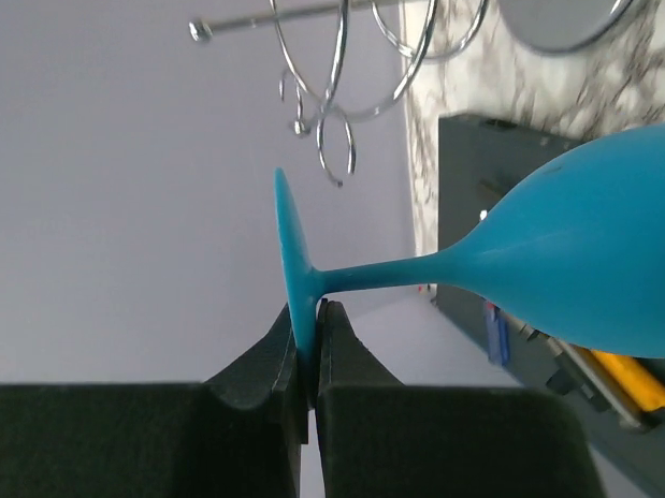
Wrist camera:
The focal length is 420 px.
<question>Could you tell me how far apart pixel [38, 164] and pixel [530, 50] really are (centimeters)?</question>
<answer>Around 53.8 cm.</answer>
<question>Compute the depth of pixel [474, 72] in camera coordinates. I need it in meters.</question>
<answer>That's 0.478 m.</answer>
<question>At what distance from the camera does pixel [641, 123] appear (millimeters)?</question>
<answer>Depth: 328 mm.</answer>
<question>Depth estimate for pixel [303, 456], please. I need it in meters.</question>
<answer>0.093 m, roughly.</answer>
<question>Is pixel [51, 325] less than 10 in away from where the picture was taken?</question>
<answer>no</answer>
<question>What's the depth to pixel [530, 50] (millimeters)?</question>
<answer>Looks like 402 mm.</answer>
